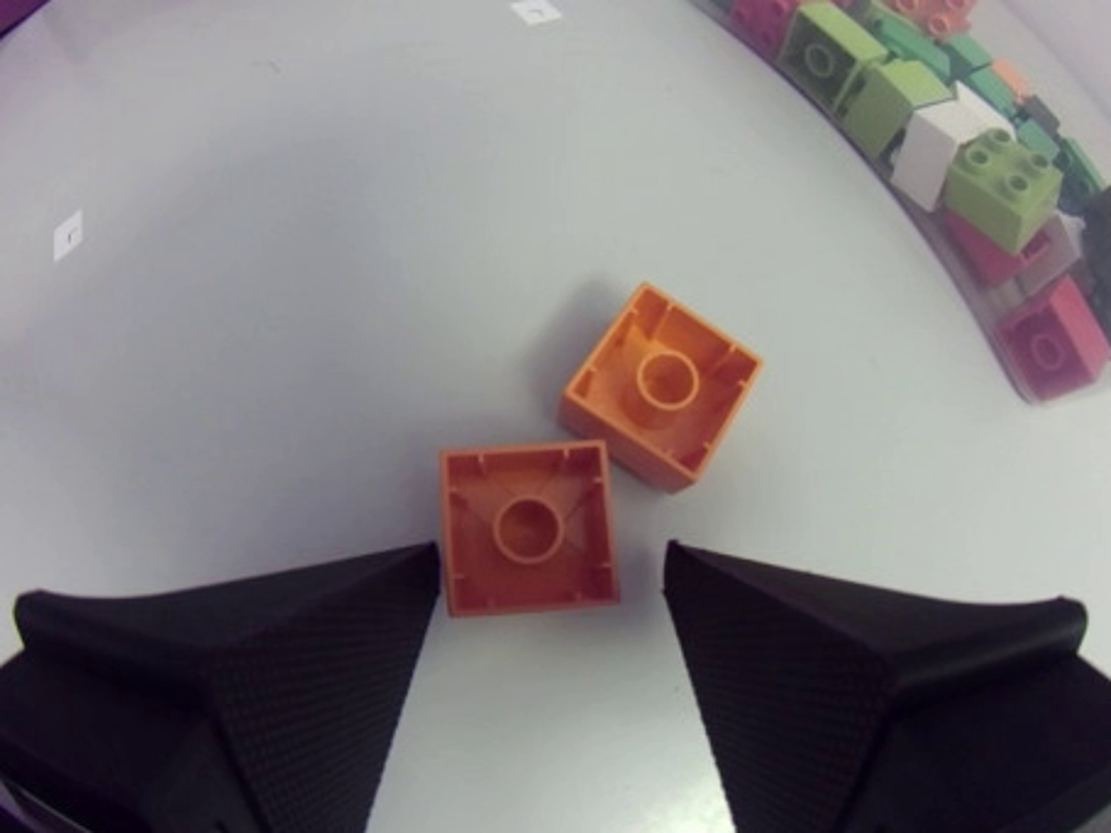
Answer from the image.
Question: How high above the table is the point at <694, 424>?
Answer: 0.6 inches

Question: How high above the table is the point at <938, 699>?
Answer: 3.1 inches

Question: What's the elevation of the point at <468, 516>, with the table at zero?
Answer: 0.7 inches

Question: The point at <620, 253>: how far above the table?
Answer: 0.0 inches

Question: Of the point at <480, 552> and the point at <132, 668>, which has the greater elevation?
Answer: the point at <132, 668>

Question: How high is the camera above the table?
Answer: 4.9 inches

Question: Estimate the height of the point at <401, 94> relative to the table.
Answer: 0.0 inches

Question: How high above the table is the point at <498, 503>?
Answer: 0.7 inches

